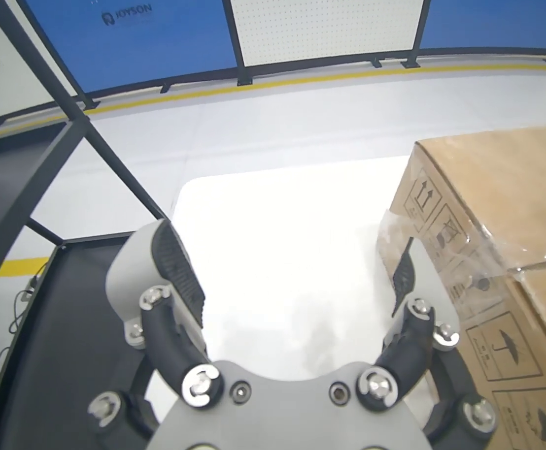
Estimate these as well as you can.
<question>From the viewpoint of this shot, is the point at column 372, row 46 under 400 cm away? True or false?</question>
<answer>True.</answer>
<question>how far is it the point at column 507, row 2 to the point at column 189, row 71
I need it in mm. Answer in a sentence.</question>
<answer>The straight-line distance between the point at column 507, row 2 and the point at column 189, row 71 is 2656 mm.</answer>
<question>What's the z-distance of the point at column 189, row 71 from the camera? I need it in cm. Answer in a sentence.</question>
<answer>The camera sees the point at column 189, row 71 at a depth of 201.1 cm.</answer>
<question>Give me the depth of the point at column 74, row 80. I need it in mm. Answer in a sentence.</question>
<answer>The distance from the camera to the point at column 74, row 80 is 1914 mm.</answer>
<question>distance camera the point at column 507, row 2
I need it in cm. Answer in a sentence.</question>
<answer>Looking through the camera, the point at column 507, row 2 is about 148.1 cm away.</answer>
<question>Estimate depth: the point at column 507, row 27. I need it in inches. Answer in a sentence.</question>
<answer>The distance from the camera to the point at column 507, row 27 is 64.4 in.</answer>
